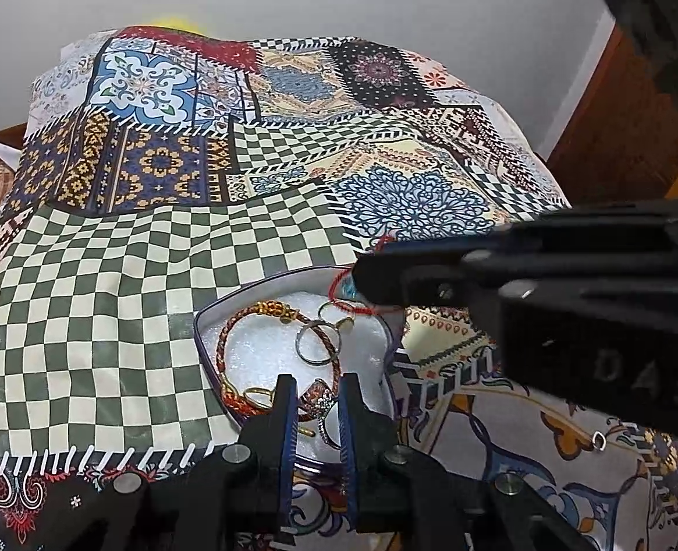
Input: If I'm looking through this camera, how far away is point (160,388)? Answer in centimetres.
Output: 15.8 centimetres
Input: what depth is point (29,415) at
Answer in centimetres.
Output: 12.0 centimetres
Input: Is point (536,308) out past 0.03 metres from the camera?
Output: yep
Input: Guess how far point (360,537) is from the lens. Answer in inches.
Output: 4.8 inches
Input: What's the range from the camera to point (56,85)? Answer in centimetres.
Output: 28.3 centimetres
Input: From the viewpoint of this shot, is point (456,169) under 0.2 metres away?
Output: nope
